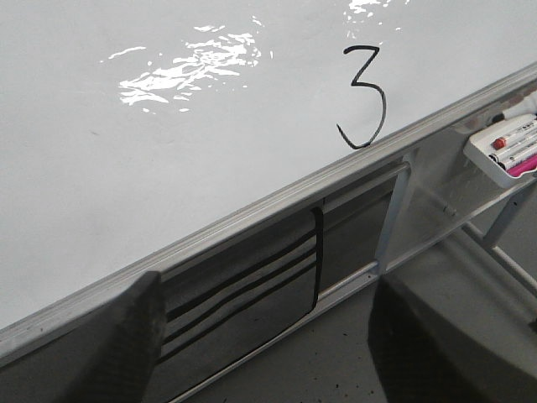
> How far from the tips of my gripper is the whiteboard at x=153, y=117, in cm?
23.0 cm.
